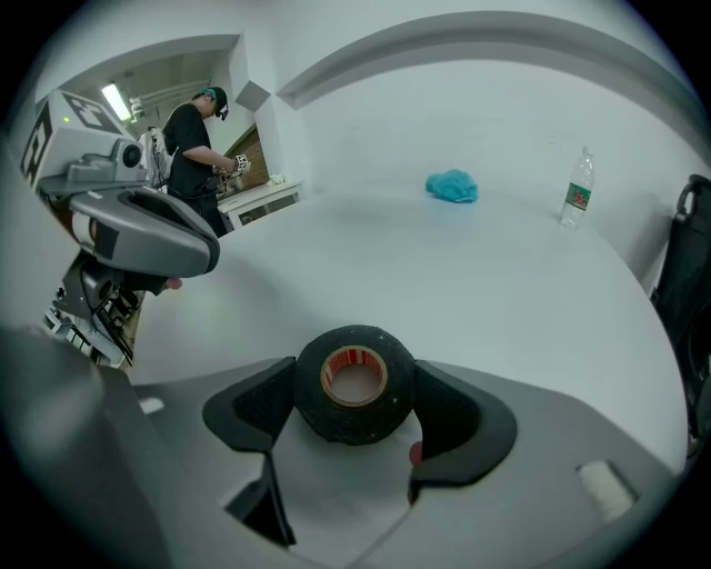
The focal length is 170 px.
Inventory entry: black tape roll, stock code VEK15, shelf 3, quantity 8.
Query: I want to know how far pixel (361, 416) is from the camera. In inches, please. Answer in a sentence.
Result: Its depth is about 3.3 inches.
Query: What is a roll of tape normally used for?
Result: It is normally used for sticking, sealing or wrapping things.
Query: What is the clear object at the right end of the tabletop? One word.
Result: Bottle
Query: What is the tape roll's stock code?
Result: The tape roll's stock code is VEK15.
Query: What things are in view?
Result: A roll of black tape held in a gripper, a crumpled blue item, a plastic bottle, a white table and a person in a black shirt are in view.
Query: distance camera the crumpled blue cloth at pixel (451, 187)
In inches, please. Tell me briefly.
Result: Approximately 14.8 inches.
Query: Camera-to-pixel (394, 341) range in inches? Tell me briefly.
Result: About 4.4 inches.
